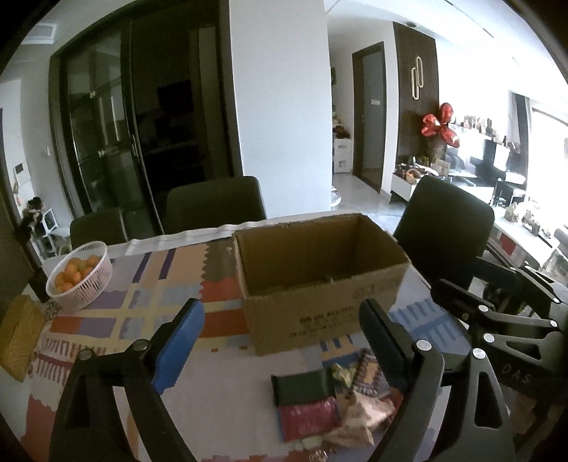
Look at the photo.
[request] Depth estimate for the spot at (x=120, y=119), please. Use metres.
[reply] 1.064 metres
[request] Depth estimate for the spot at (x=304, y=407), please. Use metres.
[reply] 0.228 metres
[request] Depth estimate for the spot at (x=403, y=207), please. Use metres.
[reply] 2.390 metres
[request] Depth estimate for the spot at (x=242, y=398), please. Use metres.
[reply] 0.255 metres
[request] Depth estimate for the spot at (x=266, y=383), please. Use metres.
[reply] 0.277 metres
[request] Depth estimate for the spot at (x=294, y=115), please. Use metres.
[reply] 1.196 metres
